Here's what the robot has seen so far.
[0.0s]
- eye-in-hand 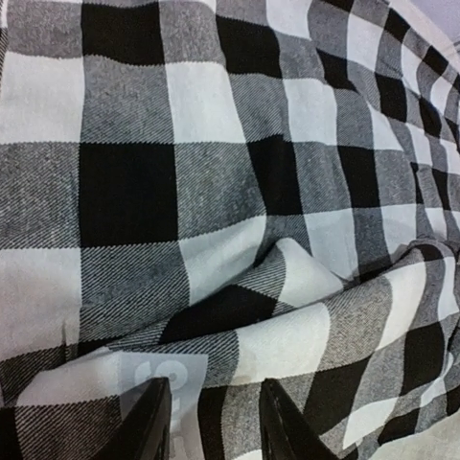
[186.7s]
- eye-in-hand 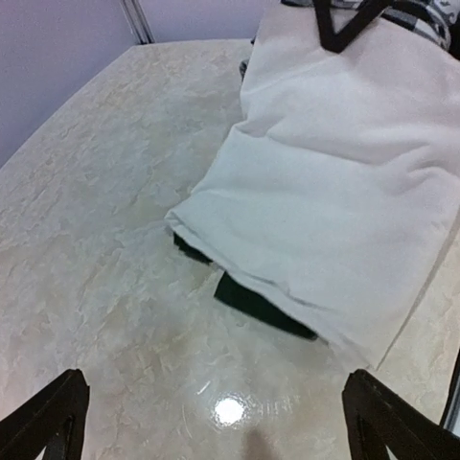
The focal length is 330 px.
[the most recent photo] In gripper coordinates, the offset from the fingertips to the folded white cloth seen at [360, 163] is 0.11 meters right, 0.03 meters up and 0.16 meters forward.
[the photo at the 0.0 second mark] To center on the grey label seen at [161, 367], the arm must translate left.
